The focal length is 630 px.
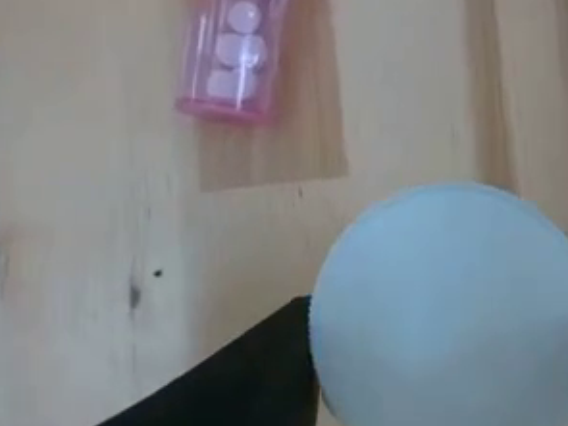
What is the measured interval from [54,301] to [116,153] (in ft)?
0.132

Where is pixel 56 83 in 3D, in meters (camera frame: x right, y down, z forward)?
(-0.057, -0.033, 0.171)

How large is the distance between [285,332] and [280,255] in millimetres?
73

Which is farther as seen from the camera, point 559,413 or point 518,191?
point 518,191

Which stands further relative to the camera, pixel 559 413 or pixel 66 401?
pixel 66 401

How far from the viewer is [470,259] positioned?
0.298 ft

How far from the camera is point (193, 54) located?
0.550 ft

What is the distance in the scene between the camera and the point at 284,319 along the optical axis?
0.096m

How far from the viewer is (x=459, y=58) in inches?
6.30

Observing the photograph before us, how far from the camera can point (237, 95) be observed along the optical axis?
0.160 metres

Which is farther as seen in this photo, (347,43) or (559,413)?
(347,43)

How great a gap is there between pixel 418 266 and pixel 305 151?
7.7 cm

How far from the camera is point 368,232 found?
94mm

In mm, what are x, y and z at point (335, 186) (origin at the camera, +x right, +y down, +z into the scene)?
(14, -7, 162)

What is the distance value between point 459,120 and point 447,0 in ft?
0.106

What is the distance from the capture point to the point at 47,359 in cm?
16.8

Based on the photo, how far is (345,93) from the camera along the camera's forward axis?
0.163 m

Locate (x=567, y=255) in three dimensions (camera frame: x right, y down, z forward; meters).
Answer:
(0.043, 0.006, 0.089)

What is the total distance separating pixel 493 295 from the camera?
0.090m

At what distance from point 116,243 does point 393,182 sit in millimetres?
72

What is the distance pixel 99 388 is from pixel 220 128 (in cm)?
7.2
